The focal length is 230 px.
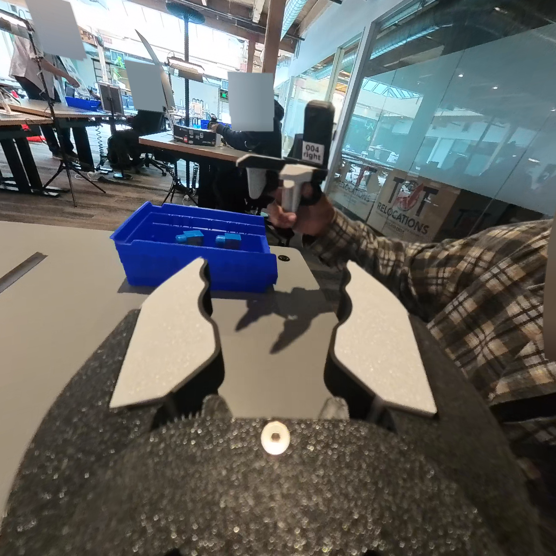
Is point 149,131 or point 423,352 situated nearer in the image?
point 423,352

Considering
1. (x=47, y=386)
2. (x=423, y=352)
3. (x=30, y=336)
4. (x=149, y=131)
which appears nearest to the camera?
(x=423, y=352)

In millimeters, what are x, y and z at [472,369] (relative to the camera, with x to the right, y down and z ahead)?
(260, 123, 312)

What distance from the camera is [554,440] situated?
22.6cm

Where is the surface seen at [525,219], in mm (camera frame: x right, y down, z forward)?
(1674, -398, 1577)

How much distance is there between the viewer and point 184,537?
38 millimetres

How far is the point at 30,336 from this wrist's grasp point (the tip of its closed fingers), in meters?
0.393

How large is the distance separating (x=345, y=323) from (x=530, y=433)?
1.045 feet

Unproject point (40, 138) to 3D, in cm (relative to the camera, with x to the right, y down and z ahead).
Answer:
(-423.6, -248.3, 415.3)

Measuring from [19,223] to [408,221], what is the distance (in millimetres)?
2910

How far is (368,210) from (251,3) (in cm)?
555.8

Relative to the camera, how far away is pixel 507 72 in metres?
1.630

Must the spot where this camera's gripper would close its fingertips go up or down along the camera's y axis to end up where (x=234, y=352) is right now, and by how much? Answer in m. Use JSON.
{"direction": "down", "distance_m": 0.126}

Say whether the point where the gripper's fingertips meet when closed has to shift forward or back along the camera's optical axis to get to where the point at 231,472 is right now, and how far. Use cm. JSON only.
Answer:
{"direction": "back", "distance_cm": 9.9}

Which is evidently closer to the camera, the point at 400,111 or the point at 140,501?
the point at 140,501

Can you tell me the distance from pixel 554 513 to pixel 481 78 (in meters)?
2.694

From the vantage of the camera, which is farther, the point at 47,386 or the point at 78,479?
the point at 47,386

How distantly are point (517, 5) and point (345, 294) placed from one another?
2.869 metres

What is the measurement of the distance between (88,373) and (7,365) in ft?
1.180

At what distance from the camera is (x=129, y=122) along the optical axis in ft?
11.003

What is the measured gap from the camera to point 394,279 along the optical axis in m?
0.468

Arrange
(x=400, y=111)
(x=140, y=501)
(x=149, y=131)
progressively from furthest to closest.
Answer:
(x=149, y=131) > (x=400, y=111) > (x=140, y=501)

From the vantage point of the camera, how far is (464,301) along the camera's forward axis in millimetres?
357

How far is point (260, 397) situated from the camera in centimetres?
31.0

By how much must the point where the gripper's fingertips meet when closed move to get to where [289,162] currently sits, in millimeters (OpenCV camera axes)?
(18, -167, 213)

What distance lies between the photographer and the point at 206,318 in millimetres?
85

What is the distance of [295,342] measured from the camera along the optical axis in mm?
403
